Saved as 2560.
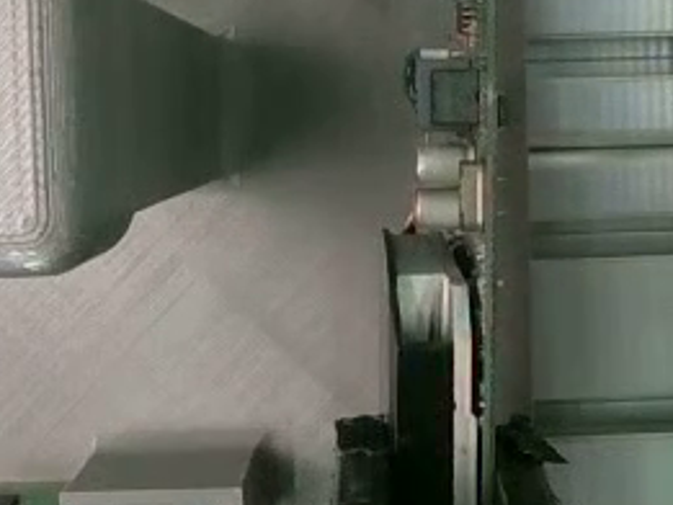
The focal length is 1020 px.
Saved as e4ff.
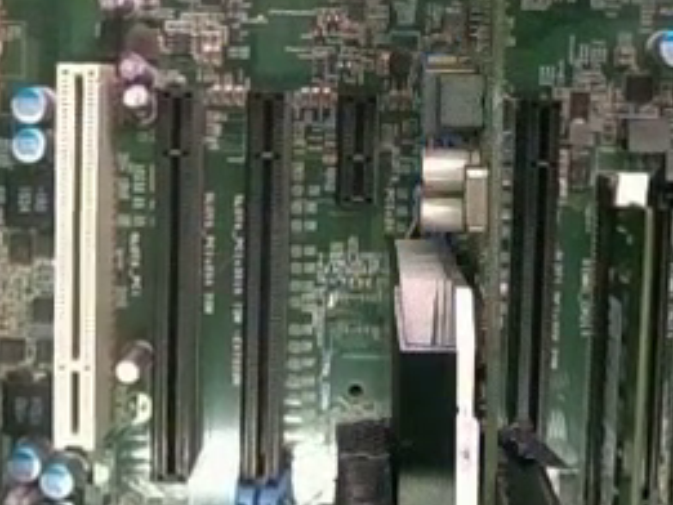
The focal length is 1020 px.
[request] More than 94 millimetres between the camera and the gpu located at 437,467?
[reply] yes
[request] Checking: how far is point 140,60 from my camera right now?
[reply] 228 millimetres
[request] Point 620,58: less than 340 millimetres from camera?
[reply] yes
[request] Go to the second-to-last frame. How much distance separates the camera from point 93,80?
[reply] 83 millimetres
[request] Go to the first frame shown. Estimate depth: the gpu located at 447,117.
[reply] 146 millimetres
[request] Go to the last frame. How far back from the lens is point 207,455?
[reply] 245 millimetres
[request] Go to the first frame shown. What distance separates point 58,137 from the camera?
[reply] 78 millimetres
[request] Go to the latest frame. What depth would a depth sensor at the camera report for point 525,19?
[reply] 228 millimetres
